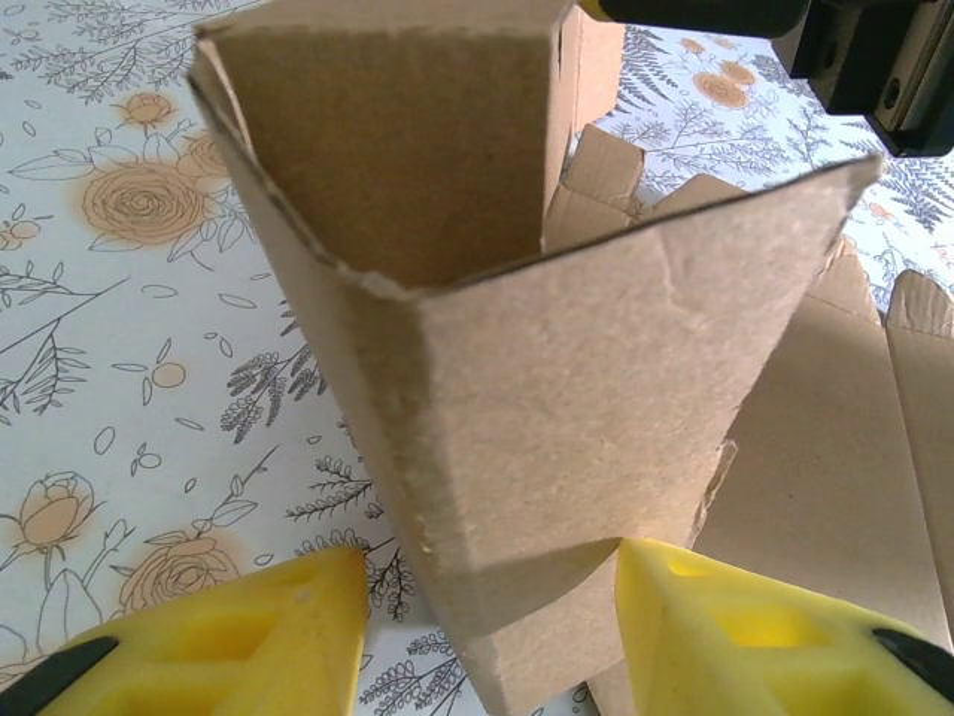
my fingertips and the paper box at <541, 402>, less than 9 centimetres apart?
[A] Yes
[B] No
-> A
